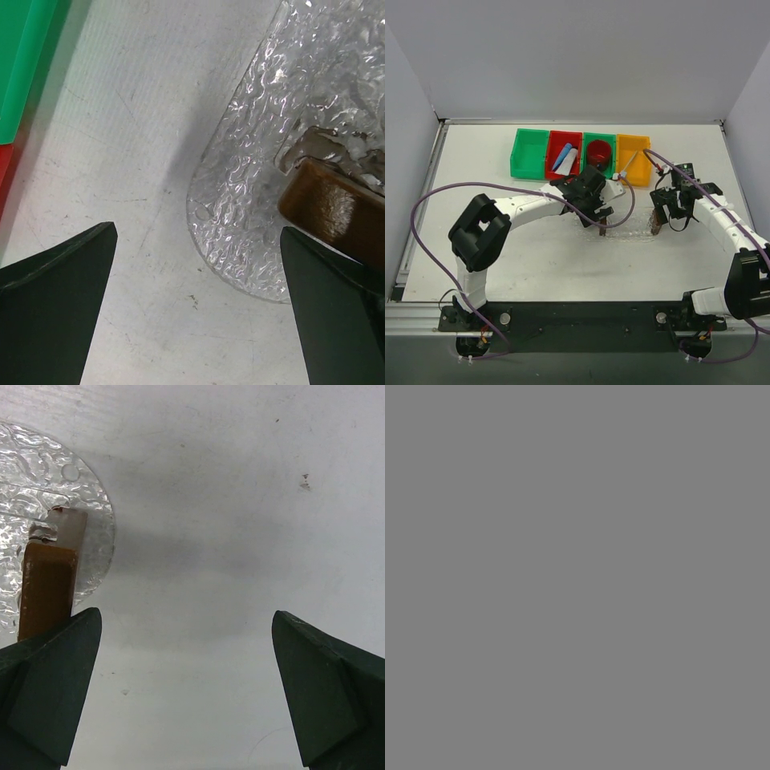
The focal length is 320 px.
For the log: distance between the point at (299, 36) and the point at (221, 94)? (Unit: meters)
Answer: Approx. 0.046 metres.
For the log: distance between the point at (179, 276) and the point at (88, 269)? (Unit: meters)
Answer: Approx. 0.102 metres.
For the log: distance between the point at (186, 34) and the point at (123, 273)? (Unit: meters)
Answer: Approx. 0.160 metres.
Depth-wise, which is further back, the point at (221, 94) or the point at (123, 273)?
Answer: The point at (123, 273).
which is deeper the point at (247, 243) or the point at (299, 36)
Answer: The point at (247, 243).
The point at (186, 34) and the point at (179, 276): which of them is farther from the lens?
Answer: The point at (179, 276).
